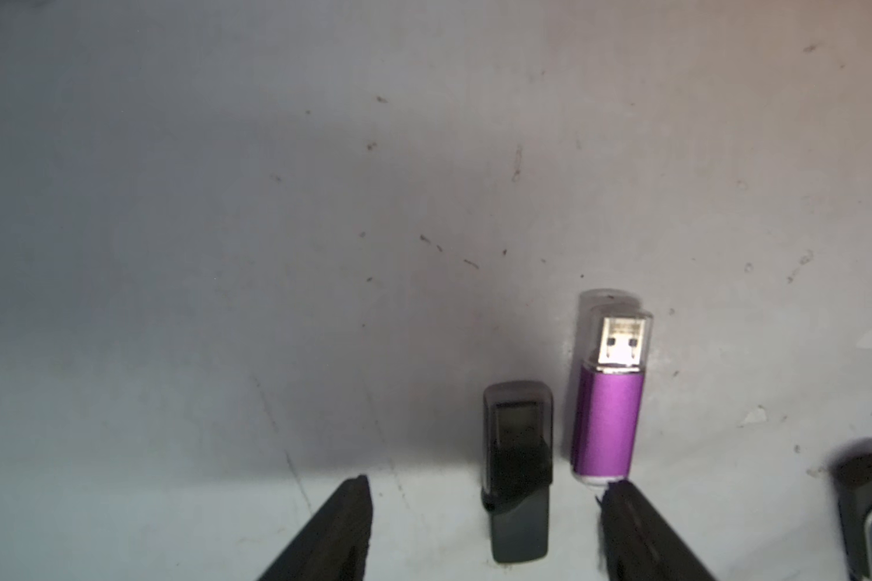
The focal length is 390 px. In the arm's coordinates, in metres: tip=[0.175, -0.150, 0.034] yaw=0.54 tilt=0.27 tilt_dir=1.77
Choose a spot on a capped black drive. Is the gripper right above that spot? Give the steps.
Capped black drive: pixel (518, 470)
Going straight down, the gripper lands at: (488, 464)
Gap right in the image ≈ 0.008 m
Gap up in the image ≈ -0.002 m
Image right, in the arm's axes = (cos(yaw), sin(yaw)) = (cos(0.54), sin(0.54)) = (0.858, 0.514)
Image up, in the arm's axes = (-sin(yaw), cos(yaw)) = (-0.514, 0.858)
Move = gap right · image right + gap up · image up = 0.008 · (0.858, 0.514) + (-0.002) · (-0.514, 0.858) = (0.008, 0.002) m
Goal = tip + move = (0.175, -0.150) + (0.008, 0.002) = (0.183, -0.148) m
Length of the move = √(0.008² + 0.002²) = 0.008 m
Lined up (within 0.02 m)? 0.008 < 0.02, so yes
